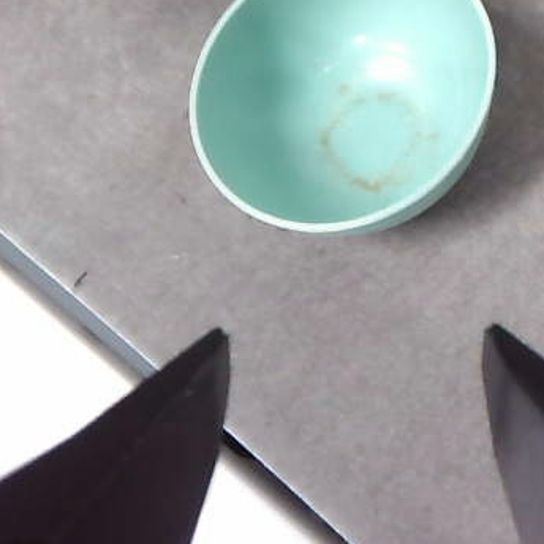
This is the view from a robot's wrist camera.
The range from the camera to the teal-green bowl near (345, 75) is 318 mm.
Depth aside, aligning with the teal-green bowl near (345, 75) needs a move of 4 mm to the left and 1 mm up.
